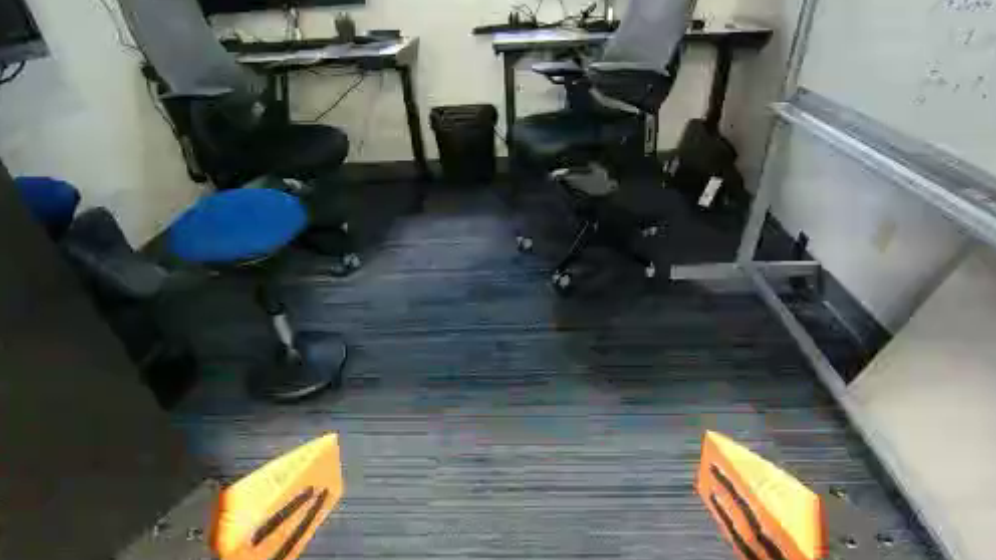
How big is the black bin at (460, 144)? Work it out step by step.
True size: about 30.3 cm
Edge pixels: (438, 144), (492, 144)
Size in pixels = 492 - 438 = 54 px
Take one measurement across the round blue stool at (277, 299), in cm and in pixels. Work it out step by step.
True size: about 59.7 cm
Edge pixels: (215, 192), (327, 385)
Size in pixels = sqrt((327 - 215)^2 + (385 - 192)^2) = 223 px
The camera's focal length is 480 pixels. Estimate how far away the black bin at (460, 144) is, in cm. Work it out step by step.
Distance = focal length * true size / size in pixels = 480 * 30.3 / 54 = 269.3 cm
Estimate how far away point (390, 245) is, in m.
2.220
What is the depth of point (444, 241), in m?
2.225
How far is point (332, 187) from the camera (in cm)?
285.8
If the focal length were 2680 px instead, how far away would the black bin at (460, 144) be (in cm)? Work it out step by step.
Distance = focal length * true size / size in pixels = 2680 * 30.3 / 54 = 1503.8 cm
